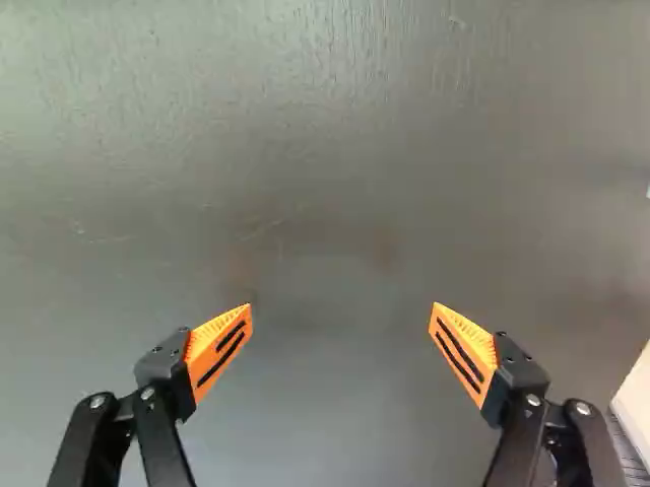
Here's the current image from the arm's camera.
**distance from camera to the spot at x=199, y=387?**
12 cm

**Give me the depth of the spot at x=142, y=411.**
9 cm

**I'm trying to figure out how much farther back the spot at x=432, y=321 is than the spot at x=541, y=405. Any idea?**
8 cm

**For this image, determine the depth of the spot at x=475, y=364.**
13 cm

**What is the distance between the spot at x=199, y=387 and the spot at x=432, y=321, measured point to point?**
15 cm

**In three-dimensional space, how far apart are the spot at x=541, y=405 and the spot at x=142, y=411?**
16 cm

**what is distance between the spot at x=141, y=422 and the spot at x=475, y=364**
15 cm

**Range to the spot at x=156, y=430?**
9 cm

